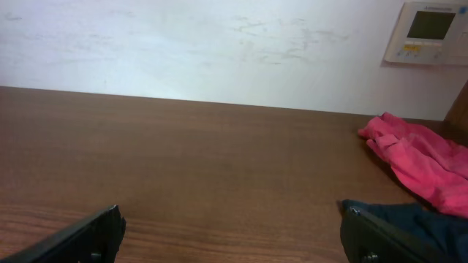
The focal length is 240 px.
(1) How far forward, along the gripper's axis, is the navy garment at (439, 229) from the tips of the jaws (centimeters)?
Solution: approx. 14.2 centimeters
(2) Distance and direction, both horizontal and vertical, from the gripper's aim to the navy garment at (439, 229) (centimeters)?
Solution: 25.3 centimeters to the right, 15.7 centimeters down
